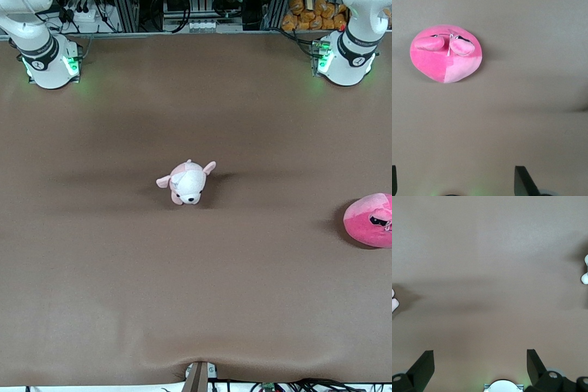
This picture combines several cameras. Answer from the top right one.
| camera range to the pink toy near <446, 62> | 46 centimetres |
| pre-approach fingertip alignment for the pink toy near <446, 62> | left by 4 centimetres, up by 13 centimetres |
